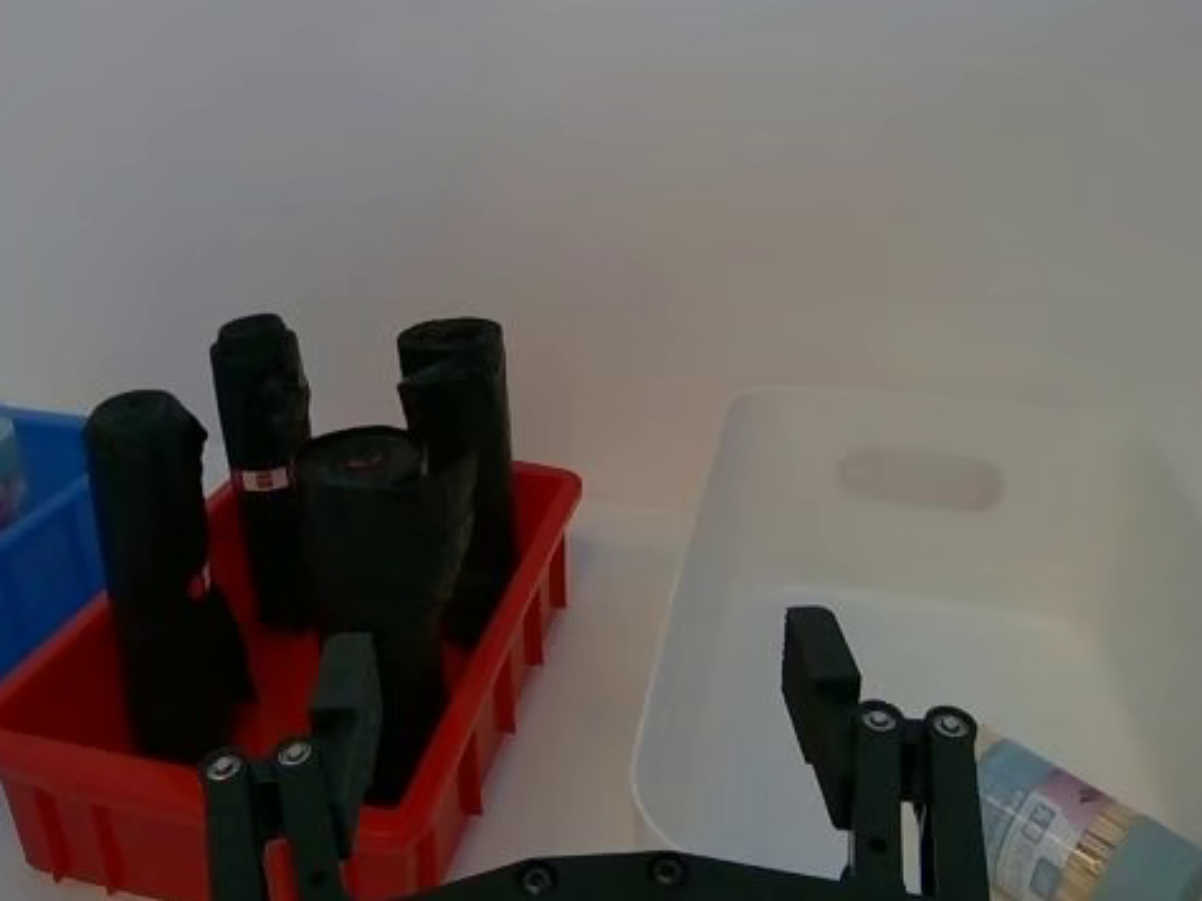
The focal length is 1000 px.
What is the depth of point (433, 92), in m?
0.56
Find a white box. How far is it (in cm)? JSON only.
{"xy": [1013, 560], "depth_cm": 49.1}
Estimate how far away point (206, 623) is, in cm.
40.0
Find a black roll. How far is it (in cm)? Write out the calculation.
Location: (183, 654)
Edges: (107, 587), (207, 569)
Apparent span = √((207 - 107)² + (587 - 569)²) = 102 px
Real span ≈ 3.7 cm
Depth = focal length × real span / apparent span = 1000 × 3.7 / 102 = 36.3 cm
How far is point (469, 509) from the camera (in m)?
0.35
